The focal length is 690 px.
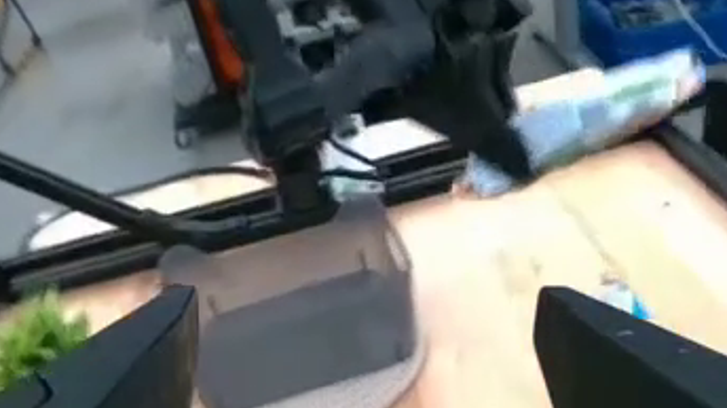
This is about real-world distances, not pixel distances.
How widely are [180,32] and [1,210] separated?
1.064 meters

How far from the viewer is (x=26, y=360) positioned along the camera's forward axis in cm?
42.8

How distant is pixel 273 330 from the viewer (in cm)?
48.8

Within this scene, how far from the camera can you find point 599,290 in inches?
22.43

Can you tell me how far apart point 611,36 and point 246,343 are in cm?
243.7

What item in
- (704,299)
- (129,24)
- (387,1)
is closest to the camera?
(387,1)

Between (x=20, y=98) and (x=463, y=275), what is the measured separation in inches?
153.00

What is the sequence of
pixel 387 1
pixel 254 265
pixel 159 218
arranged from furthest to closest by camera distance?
pixel 159 218
pixel 254 265
pixel 387 1

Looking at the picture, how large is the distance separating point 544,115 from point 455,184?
36.0cm

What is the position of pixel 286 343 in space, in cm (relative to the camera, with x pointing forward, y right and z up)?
(49.6, -5.7, -10.2)

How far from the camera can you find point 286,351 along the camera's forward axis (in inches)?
19.75

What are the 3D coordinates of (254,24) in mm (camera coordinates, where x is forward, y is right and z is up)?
(619, -101, 164)

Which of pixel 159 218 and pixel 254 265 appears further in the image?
pixel 159 218

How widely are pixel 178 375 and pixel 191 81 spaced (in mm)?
2962

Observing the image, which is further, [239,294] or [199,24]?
[199,24]

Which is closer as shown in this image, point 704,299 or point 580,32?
point 704,299

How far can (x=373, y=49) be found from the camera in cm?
31.6

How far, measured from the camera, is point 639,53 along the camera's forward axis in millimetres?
2549

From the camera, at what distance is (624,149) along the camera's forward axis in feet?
2.369

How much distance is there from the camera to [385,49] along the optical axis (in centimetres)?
31.8

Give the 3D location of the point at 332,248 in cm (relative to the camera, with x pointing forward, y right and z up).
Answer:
(61.9, -2.9, -4.0)

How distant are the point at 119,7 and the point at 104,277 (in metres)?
4.774

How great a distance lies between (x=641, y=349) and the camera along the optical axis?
85 mm
